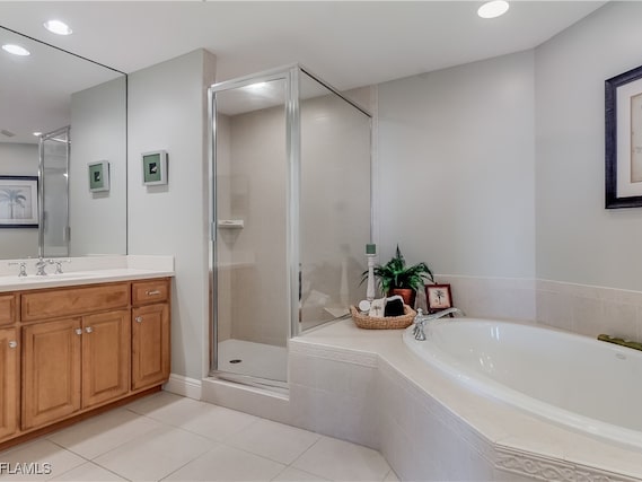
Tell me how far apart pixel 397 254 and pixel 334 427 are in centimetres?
137

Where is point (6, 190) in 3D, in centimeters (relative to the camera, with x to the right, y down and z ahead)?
(-188, -30, 215)

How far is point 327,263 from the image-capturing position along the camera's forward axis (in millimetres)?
2539

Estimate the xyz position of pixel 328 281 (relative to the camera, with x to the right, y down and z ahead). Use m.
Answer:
(0.06, 0.30, 2.52)

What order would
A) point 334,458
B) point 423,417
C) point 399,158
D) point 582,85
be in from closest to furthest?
point 423,417 → point 334,458 → point 582,85 → point 399,158

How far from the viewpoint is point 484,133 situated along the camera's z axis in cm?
248

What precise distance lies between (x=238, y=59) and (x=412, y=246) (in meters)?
1.93

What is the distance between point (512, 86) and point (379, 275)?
5.40 feet

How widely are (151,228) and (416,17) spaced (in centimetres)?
227

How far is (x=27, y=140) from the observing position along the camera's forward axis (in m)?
2.26

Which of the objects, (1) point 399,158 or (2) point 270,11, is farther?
(1) point 399,158

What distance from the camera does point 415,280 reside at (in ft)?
8.35

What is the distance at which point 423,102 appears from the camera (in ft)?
8.90

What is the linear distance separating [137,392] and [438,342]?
6.40ft

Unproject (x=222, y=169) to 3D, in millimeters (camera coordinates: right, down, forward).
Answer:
(-707, -515, 2549)

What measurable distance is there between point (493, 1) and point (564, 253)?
152 cm

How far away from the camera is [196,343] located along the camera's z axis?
2.43 metres

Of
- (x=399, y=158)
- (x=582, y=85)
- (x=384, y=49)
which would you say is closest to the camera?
(x=582, y=85)

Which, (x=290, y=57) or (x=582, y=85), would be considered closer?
(x=582, y=85)

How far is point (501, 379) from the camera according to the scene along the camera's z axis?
192 cm

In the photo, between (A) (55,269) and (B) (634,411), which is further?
(A) (55,269)

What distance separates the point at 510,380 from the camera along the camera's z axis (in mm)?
1891

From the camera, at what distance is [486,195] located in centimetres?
248
